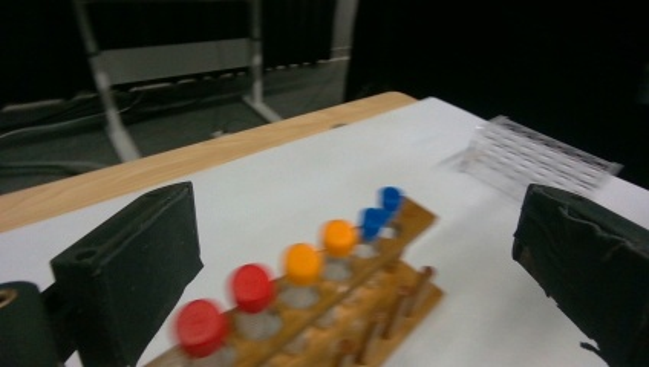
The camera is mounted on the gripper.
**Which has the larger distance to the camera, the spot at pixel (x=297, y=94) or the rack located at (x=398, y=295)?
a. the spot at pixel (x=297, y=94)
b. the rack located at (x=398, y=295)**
a

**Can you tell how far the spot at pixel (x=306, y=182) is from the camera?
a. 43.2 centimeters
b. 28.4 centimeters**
a

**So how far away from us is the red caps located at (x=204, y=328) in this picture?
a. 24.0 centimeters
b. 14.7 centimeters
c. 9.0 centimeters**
b

